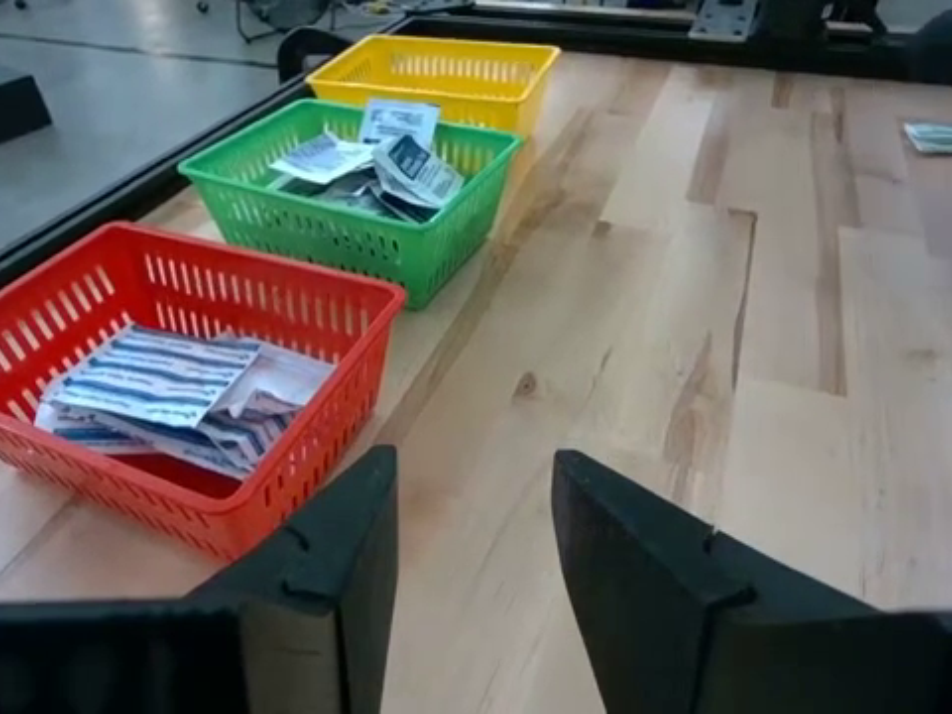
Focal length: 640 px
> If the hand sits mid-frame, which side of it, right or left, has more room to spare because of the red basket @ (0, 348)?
right
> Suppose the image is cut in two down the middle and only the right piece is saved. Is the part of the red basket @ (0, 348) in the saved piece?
no
